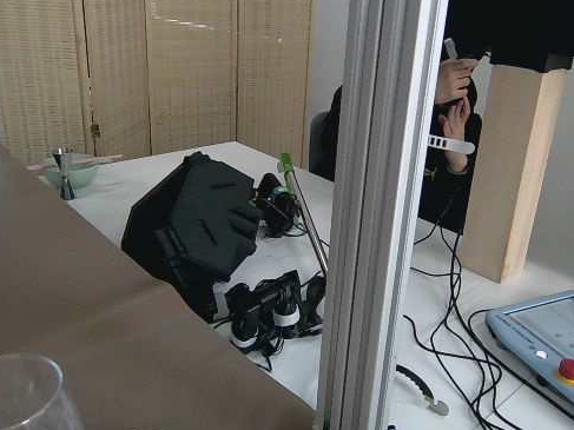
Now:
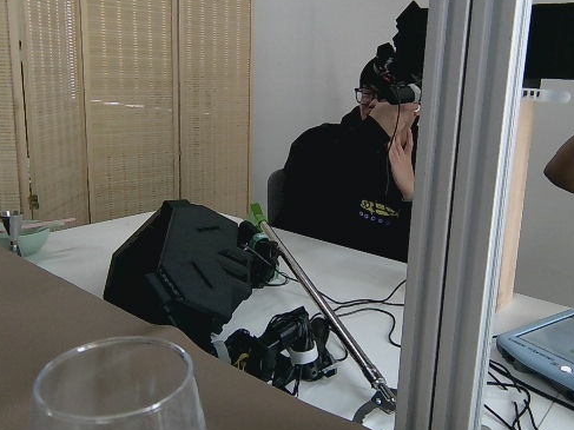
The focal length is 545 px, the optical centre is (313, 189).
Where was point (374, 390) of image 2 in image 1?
hidden
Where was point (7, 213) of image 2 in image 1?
[59, 151]
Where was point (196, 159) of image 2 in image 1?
[253, 91]
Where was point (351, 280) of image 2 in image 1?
hidden
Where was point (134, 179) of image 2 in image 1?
[193, 109]
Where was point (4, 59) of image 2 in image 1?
out of view
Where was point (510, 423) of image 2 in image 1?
[471, 400]
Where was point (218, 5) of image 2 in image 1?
out of view
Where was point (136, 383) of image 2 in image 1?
[30, 389]
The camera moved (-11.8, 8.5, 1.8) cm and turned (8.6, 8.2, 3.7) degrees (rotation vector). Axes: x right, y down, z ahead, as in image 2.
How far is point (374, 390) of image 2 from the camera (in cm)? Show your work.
In image 1: hidden, so can't triangulate
Estimated depth ≈ 74.5 cm
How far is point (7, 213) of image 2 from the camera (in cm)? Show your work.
In image 1: (59, 151)
Lens distortion: small
Without the rotation = (59, 151) rotated by (-8.6, -8.2, -3.7) degrees = (-44, 254)
Disparity in x = -44 - 7 = -51 px
Pixels from centre = -44 - 313 = -357 px
Depth = (focal length × move right - pixels from centre × move ahead) / disparity = (545 × (-11.8) - (-357) × 1.8) / (-51) = (-6431 - (-642.6)) / (-51) = -5788.4 / (-51) = 113.5 cm
